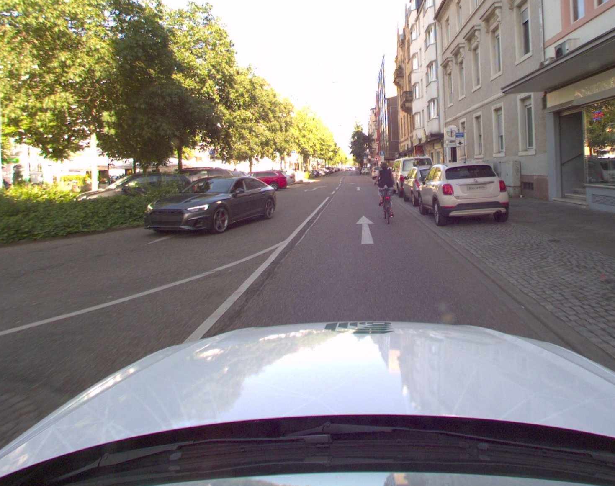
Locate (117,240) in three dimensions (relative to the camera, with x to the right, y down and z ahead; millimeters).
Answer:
(-4127, -115, 9609)

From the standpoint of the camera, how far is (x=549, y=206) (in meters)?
11.3

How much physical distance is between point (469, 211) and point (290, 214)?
615 cm

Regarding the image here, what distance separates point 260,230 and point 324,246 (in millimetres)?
2803

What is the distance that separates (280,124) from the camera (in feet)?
126

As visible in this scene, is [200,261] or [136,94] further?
[136,94]

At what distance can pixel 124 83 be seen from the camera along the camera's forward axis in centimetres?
1474

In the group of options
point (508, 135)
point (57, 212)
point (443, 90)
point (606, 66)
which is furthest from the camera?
point (443, 90)

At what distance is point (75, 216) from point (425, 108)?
29069 millimetres

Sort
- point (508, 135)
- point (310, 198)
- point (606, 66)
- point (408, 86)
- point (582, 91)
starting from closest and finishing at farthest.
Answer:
1. point (606, 66)
2. point (582, 91)
3. point (508, 135)
4. point (310, 198)
5. point (408, 86)

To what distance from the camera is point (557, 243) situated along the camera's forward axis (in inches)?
269

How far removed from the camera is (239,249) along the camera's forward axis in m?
7.97

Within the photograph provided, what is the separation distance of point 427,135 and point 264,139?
49.0ft

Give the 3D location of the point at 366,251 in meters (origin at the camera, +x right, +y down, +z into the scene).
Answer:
(1.12, 0.15, 7.53)

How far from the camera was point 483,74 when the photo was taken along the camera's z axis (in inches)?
705

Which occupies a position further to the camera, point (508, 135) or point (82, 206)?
point (508, 135)

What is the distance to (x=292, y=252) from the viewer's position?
25.0 feet

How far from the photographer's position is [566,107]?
10825 mm

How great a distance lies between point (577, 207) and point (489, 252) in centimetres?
576

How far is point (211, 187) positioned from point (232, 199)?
6.00 feet

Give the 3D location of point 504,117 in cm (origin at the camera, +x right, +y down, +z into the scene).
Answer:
(839, -520, 1585)

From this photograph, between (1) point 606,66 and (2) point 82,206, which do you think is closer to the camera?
(1) point 606,66

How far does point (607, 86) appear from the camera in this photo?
8.63 meters
